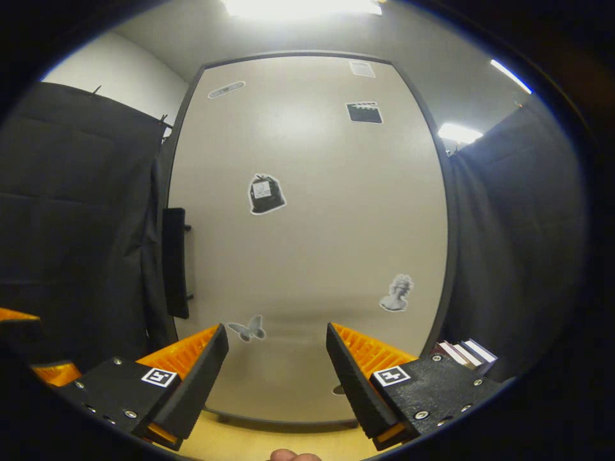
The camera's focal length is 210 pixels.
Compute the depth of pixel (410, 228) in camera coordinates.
The depth is 21.9 centimeters.
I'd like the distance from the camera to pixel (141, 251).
The depth is 71.4 centimeters.
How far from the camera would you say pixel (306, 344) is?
Maybe 21.8 centimeters.
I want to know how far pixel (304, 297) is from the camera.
Close to 22.1 centimeters.
